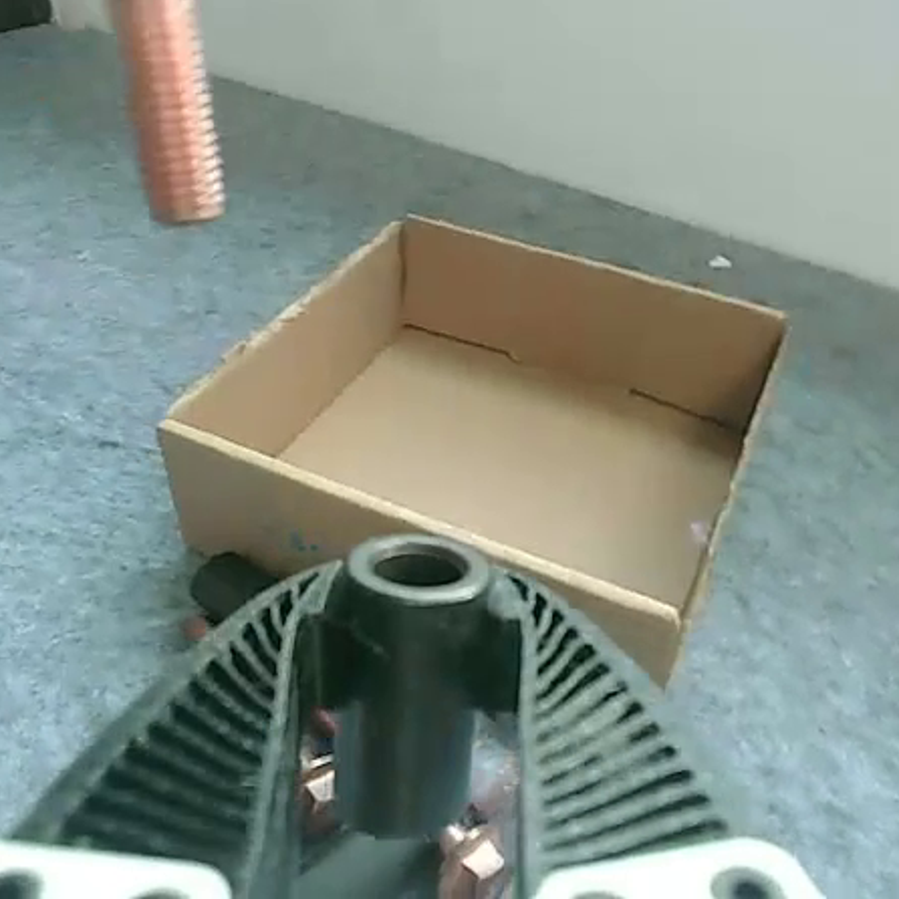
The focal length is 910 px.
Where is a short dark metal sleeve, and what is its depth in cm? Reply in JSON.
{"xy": [410, 595], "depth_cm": 10.4}
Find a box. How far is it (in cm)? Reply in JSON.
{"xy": [541, 406], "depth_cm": 35.2}
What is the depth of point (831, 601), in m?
0.28
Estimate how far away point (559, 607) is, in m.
0.11
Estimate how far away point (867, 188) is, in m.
0.42
